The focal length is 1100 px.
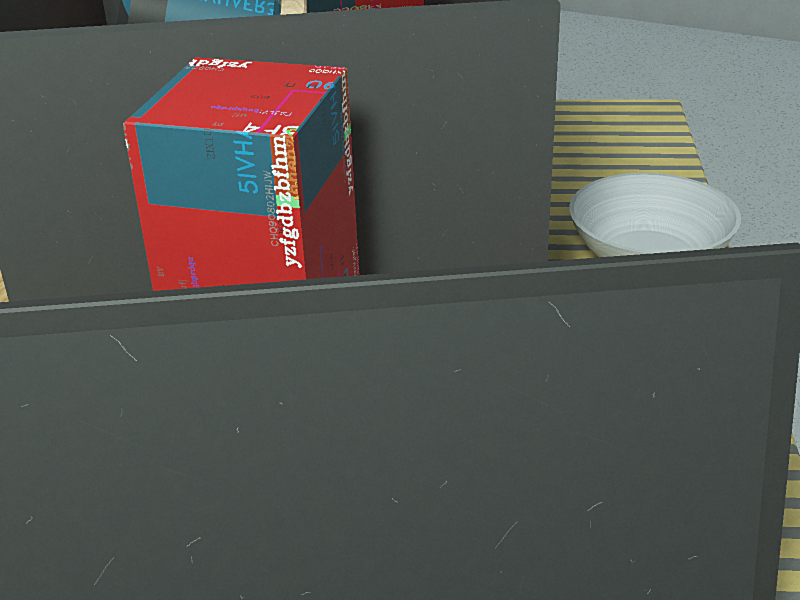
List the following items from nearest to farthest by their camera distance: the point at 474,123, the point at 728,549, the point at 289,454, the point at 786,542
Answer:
the point at 289,454
the point at 728,549
the point at 786,542
the point at 474,123

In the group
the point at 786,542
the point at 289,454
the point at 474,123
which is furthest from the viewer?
the point at 474,123

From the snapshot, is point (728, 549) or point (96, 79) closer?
point (728, 549)

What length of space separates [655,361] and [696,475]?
0.048 metres

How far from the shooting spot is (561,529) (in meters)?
0.389

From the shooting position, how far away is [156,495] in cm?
37.0

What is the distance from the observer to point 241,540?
0.379 metres

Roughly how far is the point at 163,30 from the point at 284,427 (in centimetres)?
25.1

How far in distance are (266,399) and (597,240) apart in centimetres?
40.0

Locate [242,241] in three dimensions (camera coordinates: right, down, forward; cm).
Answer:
(-6.8, -2.5, 47.7)

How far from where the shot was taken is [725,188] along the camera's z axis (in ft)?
8.980

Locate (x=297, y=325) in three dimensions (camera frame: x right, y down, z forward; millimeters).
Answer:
(-33, 8, 351)

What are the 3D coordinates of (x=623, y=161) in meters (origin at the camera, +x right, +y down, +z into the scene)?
(0.180, -0.111, 0.886)

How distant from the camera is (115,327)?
1.137 ft

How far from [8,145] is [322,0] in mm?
278

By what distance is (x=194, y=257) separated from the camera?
0.489 meters

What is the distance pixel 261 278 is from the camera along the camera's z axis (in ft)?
1.594

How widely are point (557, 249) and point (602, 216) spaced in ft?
0.134

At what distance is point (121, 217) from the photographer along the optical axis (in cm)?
58.4

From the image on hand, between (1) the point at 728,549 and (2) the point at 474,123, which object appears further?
(2) the point at 474,123

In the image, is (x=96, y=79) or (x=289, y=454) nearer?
(x=289, y=454)

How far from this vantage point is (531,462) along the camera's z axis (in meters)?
0.377
